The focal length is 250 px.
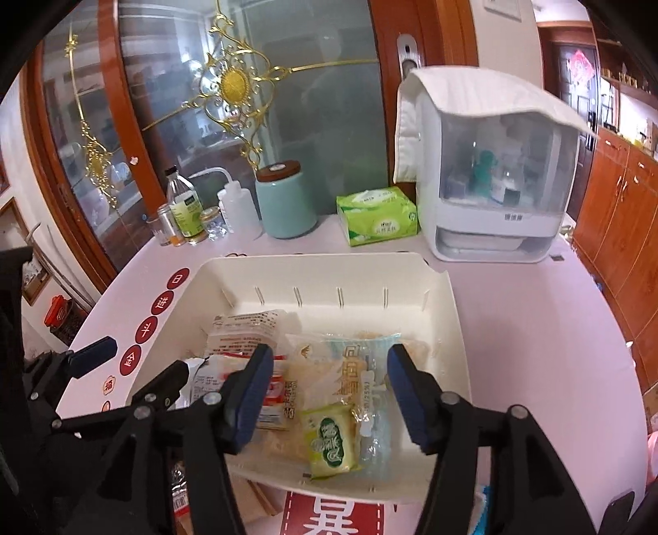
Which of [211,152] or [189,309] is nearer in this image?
[189,309]

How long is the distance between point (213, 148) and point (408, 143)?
1.358 ft

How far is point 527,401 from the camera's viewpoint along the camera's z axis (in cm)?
19.0

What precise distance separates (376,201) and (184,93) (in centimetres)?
48.7

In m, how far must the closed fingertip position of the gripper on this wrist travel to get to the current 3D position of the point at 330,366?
0.097

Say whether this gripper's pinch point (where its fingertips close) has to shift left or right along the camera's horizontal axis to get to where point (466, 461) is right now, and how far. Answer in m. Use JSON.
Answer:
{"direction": "right", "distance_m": 0.035}

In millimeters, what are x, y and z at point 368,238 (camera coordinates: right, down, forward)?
(64, -74, 411)

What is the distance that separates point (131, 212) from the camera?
3.652 ft

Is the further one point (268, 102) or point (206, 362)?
point (268, 102)

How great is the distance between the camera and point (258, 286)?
0.333 m

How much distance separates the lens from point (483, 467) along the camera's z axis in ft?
0.516

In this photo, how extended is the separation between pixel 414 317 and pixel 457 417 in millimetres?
245

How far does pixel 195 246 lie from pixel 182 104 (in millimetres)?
344

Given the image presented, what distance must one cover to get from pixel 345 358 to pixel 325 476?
0.348ft

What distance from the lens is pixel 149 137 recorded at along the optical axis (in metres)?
0.433

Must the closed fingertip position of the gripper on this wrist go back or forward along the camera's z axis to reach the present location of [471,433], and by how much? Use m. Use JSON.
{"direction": "back", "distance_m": 0.072}

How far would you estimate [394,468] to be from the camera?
0.177 m

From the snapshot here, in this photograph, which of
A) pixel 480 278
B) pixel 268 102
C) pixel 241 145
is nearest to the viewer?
pixel 480 278

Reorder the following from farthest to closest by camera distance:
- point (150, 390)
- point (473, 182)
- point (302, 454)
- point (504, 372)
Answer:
point (473, 182) > point (504, 372) > point (302, 454) > point (150, 390)

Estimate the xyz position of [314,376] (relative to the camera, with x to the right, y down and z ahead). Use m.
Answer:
(-0.014, 0.086, 0.220)

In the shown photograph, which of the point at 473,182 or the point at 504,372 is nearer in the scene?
the point at 504,372

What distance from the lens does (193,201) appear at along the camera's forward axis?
1.578 ft

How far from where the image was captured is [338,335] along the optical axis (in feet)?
0.975

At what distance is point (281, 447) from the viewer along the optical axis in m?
0.187

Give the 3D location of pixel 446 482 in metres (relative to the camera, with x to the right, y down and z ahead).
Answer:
(0.029, 0.049, 0.043)

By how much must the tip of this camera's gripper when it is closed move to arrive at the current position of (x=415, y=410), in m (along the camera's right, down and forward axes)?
(0.029, 0.009, -0.051)

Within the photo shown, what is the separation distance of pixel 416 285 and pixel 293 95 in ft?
1.360
